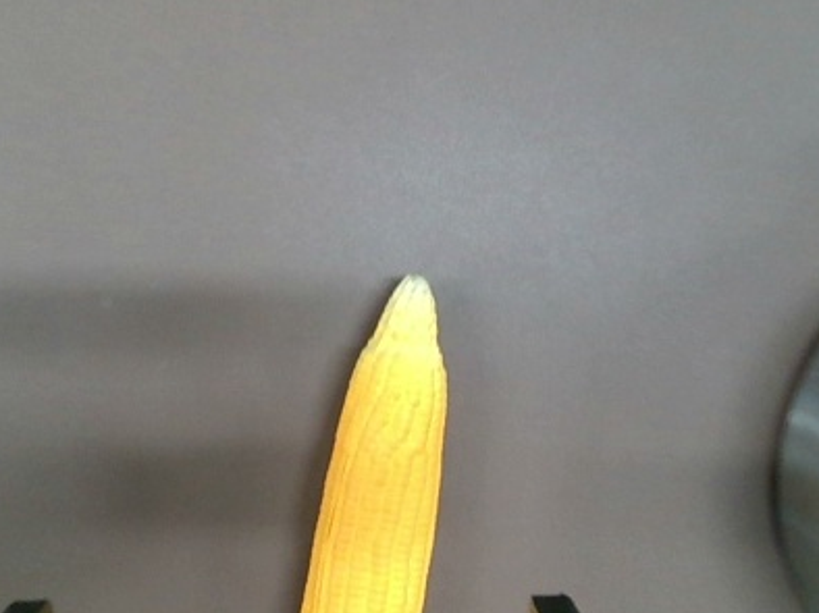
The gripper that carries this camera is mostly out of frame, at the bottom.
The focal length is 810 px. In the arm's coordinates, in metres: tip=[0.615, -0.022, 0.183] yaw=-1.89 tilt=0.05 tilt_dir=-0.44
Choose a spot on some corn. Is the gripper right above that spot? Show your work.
Corn: pixel (379, 524)
Where the gripper would land: (316, 430)
Error right in the image ≈ 0.024 m
Error up in the image ≈ -0.027 m
Image right, in the arm's axes = (cos(yaw), sin(yaw)) = (cos(-1.89), sin(-1.89)) = (-0.314, -0.949)
Image up, in the arm's axes = (-sin(yaw), cos(yaw)) = (0.949, -0.314)
Move = error right · image right + error up · image up = 0.024 · (-0.314, -0.949) + (-0.027) · (0.949, -0.314) = (-0.033, -0.014) m
Target = tip + move = (0.615, -0.022) + (-0.033, -0.014) = (0.582, -0.036) m
Distance to move = √((-0.033)² + (-0.014)²) = 0.036 m
Lined up (within 0.02 m)? 0.036 ≥ 0.02, so no
